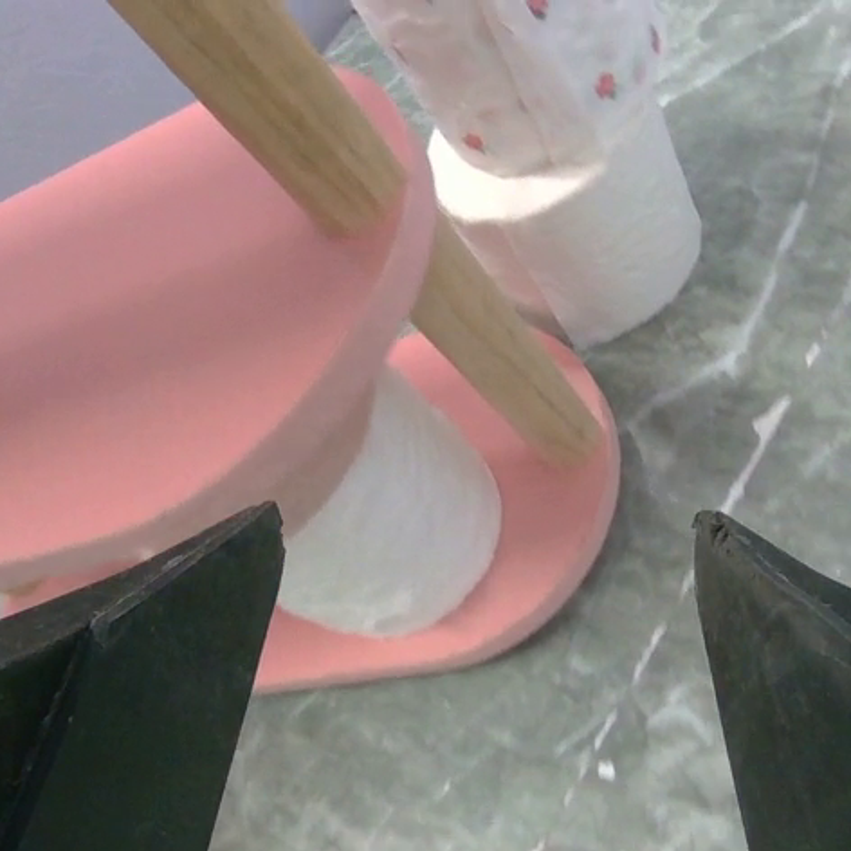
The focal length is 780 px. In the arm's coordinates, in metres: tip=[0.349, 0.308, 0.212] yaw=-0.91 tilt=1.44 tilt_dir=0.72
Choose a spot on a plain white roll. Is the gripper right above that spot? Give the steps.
Plain white roll: pixel (388, 554)
Spot straight below the gripper: (725, 722)
Offset right in the picture ~ -0.097 m
Offset up in the picture ~ 0.053 m
Picture right, in the arm's axes = (cos(yaw), sin(yaw)) = (cos(-0.91), sin(-0.91)) = (0.614, -0.790)
Picture up, in the arm's axes = (-sin(yaw), cos(yaw)) = (0.790, 0.614)
Move = offset right * picture right + offset up * picture up = -0.097 * (0.614, -0.790) + 0.053 * (0.790, 0.614) = (-0.018, 0.109) m
Target = tip + move = (0.349, 0.308) + (-0.018, 0.109) = (0.331, 0.417) m
Length of the move = sqrt((-0.018)**2 + 0.109**2) = 0.110 m
Lined up (within 0.02 m)? 0.110 >= 0.02, so no
